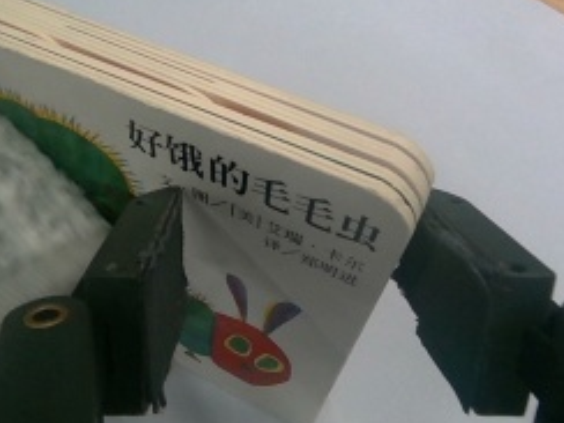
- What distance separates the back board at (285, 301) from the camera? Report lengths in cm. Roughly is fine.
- Roughly 11 centimeters.
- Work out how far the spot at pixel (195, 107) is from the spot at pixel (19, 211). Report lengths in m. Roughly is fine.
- Best guess: 0.05 meters.
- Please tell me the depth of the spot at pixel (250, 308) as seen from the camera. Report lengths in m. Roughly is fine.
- I'd say 0.12 meters.
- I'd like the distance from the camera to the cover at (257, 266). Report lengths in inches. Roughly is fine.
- About 4 inches from the camera.
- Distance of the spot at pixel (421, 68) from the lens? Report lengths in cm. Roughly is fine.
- Roughly 30 centimeters.
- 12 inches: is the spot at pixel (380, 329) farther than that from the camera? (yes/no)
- No.
